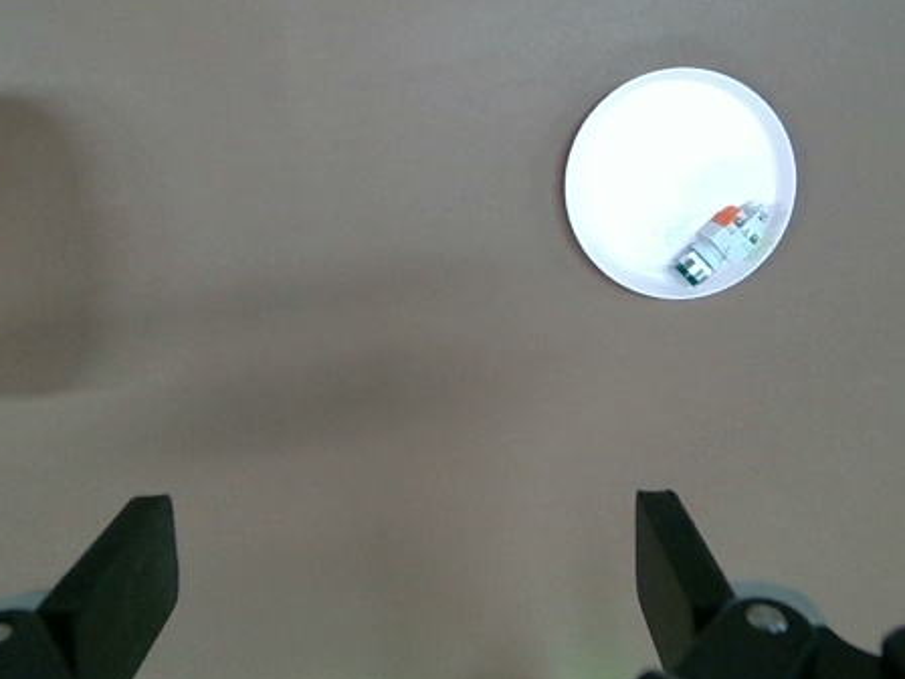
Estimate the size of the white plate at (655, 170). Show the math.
Actual span ≈ 18.8 cm
Opposite edges: (562, 183), (796, 183)
Apparent span = 796 - 562 = 234 px
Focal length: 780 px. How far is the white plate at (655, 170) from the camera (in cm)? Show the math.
Distance = focal length · actual span / apparent span = 780 · 18.8 / 234 = 62.7 cm
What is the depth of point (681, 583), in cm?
11.6
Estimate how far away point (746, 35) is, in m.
0.623
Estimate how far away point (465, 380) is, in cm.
66.0
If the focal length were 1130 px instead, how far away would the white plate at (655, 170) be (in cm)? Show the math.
Distance = focal length · actual span / apparent span = 1130 · 18.8 / 234 = 90.8 cm
